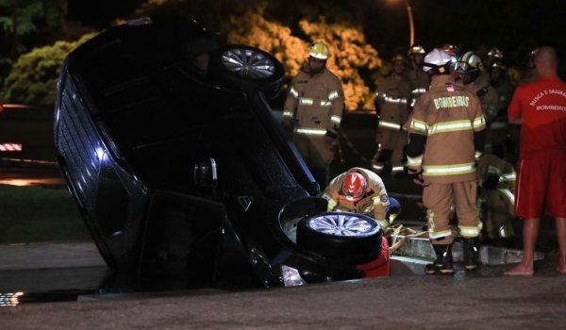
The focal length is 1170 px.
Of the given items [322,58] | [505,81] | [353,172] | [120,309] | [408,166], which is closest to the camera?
[120,309]

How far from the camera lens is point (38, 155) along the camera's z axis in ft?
76.1

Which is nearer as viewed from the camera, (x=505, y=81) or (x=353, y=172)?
(x=353, y=172)

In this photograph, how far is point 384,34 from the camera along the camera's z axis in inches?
2450

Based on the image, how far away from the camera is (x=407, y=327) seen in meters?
6.49

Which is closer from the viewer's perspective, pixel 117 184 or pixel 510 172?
pixel 117 184

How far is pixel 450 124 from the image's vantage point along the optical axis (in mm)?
8469

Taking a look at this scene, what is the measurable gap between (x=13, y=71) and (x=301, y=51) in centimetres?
1207

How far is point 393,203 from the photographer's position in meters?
11.2

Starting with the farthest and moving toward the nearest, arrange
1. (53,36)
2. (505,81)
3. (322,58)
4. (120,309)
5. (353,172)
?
1. (53,36)
2. (505,81)
3. (322,58)
4. (353,172)
5. (120,309)

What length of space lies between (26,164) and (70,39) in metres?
39.1

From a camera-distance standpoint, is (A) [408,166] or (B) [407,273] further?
(B) [407,273]

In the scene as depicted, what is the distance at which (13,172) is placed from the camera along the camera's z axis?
62.9 feet

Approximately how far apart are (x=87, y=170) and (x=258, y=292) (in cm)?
289

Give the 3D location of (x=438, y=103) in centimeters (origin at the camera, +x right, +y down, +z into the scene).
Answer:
(113, -45, 847)

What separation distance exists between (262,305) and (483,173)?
4.99 metres

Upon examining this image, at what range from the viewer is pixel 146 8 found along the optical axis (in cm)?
5006

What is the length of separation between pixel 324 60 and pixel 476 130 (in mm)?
4383

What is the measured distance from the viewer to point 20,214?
1348 cm

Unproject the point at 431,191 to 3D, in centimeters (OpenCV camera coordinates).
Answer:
(108, 20, 851)

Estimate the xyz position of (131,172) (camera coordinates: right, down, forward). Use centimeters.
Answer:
(-116, 5, 897)

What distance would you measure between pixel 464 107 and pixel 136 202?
2.58 m

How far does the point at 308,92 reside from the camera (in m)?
12.9
